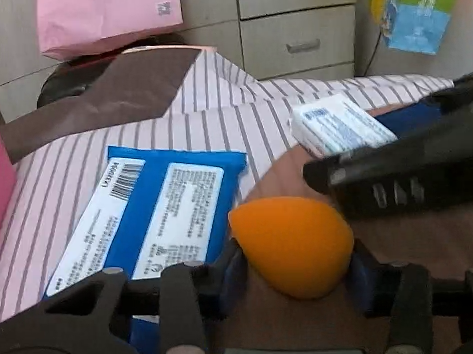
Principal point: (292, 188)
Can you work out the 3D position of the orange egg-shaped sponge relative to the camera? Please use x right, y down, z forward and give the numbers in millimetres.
(2, 28, 130)
